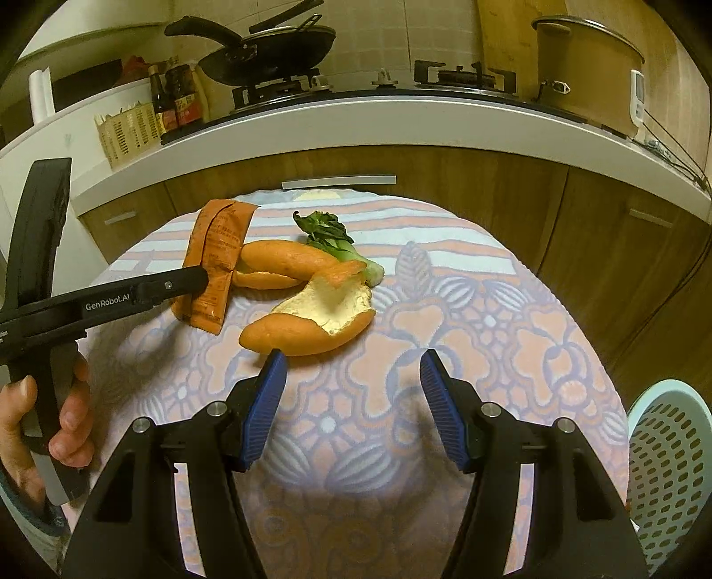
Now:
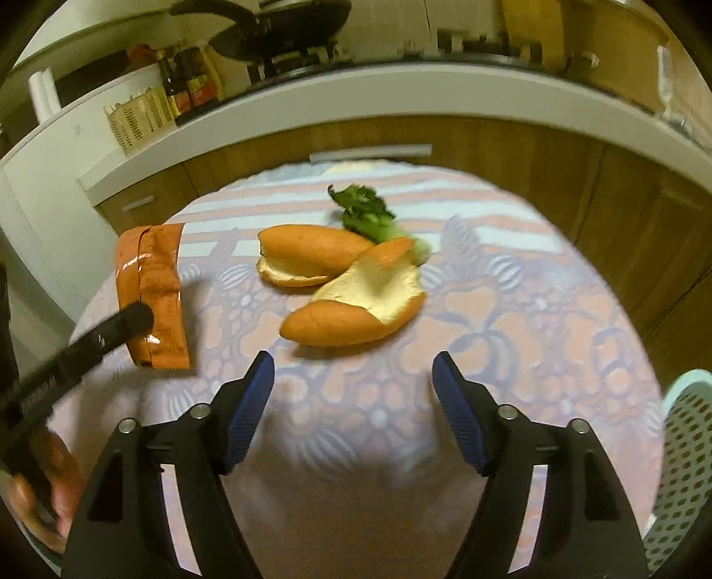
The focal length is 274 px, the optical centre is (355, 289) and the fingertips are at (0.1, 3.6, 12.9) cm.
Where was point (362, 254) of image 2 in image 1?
[316, 275]
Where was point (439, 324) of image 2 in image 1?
[387, 340]
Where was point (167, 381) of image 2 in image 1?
[138, 388]
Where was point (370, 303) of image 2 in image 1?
[324, 320]
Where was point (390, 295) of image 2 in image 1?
[342, 312]
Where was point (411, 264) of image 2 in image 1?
[363, 285]
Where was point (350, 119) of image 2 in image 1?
[323, 148]
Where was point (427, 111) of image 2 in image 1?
[393, 141]
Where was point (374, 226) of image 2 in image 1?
[334, 249]
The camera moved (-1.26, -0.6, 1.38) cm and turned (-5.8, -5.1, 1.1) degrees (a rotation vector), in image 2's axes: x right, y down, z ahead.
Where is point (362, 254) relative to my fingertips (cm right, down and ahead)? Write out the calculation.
In image 1: (316, 275)
Lens distortion: small
Without the rotation = (316, 275) rotated by (5.8, 5.1, -1.1) degrees = (340, 248)
Disparity in x = 340 − 362 = -22 px
Pixels from centre = 340 − 355 = -15 px
Depth = (focal length × move right − pixels from centre × move ahead) / disparity = (274 × (-1.26) − (-15) × 1.38) / (-22) = (-345.24 − (-20.7)) / (-22) = -324.54 / (-22) = 14.8 cm
Right of the camera = (x − centre x) × depth / focal length = (362 − 355) × 14.8 / 274 = 0.4 cm
Down from the camera = (y − centre y) × depth / focal length = (254 − 289) × 14.8 / 274 = -1.9 cm
From the fingertips = (right, down, depth) − fingertips = (0.4, -1.9, 14.8) − (0.1, 3.6, 12.9) = (0.3, -5.5, 1.9) cm
If I closed now, would that point be between the fingertips? no
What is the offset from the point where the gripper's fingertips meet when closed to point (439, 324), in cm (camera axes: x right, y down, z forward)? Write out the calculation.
In image 1: (387, 340)
Lens distortion: too large to triangulate
Depth by eye ≈ 14.6 cm
Right of the camera = (x − centre x) × depth / focal length = (439 − 355) × 14.6 / 274 = 4.5 cm
Down from the camera = (y − centre y) × depth / focal length = (324 − 289) × 14.6 / 274 = 1.9 cm
From the fingertips = (right, down, depth) − fingertips = (4.5, 1.9, 14.6) − (0.1, 3.6, 12.9) = (4.4, -1.7, 1.7) cm
If I closed now, would that point be between the fingertips? no
